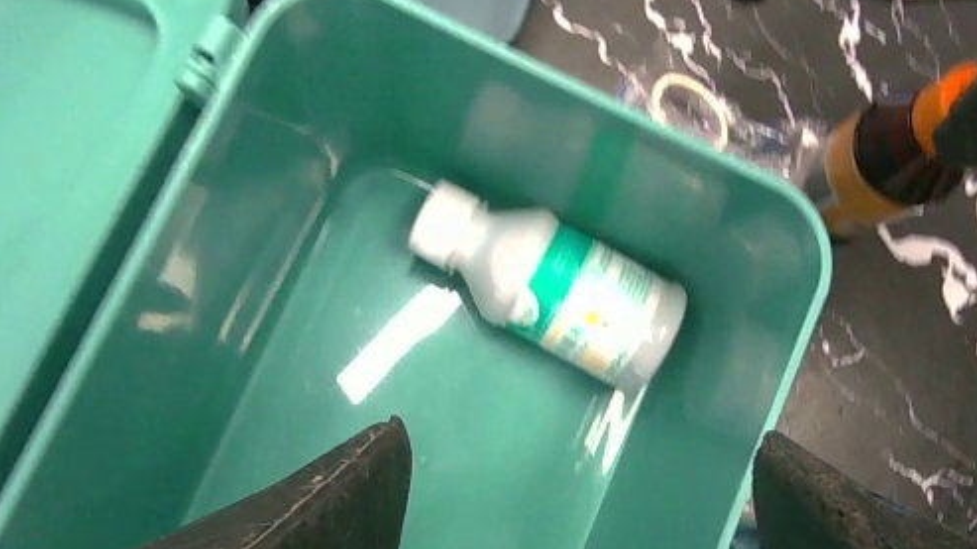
Operator: Give the horizontal offset in the image from the fingertips to the orange cap.
Robot: Right 112 millimeters.
Operator: Is the teal label at (x=589, y=308) on the gripper's line, within 47 millimeters? (Y/N)
Robot: N.
Operator: What lateral offset separates the bottle at (x=545, y=282) from the gripper's fingertips?
Robot: Left 13 millimeters.
Operator: In the approach direction, what's the distance between the fingertips and the orange cap?
Robot: 143 millimeters.
Operator: How much more forward travel do the fingers need to be level with the bottle at (x=545, y=282)?
Robot: 108 millimeters.
